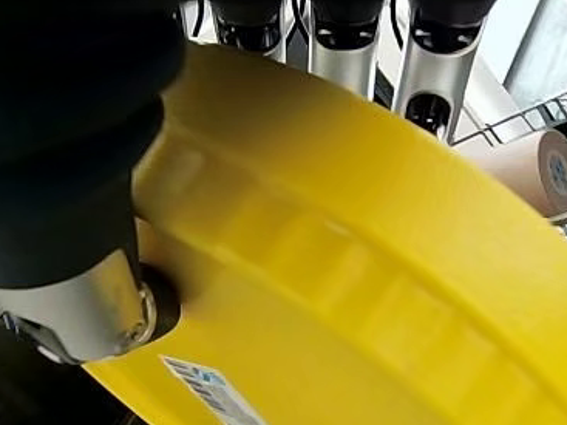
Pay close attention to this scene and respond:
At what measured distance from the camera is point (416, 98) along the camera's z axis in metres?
0.14

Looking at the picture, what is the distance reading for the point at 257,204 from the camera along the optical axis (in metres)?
0.08

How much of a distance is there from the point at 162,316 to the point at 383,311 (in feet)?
0.19

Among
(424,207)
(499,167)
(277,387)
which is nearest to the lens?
(424,207)

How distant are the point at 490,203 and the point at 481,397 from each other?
34 mm

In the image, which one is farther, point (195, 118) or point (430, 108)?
point (430, 108)

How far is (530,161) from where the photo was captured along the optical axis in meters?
0.37

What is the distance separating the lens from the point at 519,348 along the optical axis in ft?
0.26

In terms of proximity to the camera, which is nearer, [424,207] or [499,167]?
[424,207]

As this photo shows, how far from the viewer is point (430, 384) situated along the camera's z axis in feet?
0.27

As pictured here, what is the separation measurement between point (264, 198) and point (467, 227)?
0.03m

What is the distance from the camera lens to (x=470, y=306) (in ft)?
0.25

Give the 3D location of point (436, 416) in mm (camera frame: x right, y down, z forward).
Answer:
(28, 37, 87)

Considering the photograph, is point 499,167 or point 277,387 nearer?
point 277,387

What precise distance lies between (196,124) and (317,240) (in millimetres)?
30

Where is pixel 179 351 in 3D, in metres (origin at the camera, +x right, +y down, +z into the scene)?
(-0.032, 0.043, 0.152)

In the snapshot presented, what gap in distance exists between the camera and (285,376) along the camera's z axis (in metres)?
0.12

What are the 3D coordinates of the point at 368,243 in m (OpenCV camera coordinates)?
(0.014, 0.005, 0.078)

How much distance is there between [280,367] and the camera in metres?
0.12

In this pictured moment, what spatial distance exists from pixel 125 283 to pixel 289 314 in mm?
30

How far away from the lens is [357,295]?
8.1 centimetres

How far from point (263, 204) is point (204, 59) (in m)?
0.03

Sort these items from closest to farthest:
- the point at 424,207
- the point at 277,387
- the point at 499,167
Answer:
1. the point at 424,207
2. the point at 277,387
3. the point at 499,167
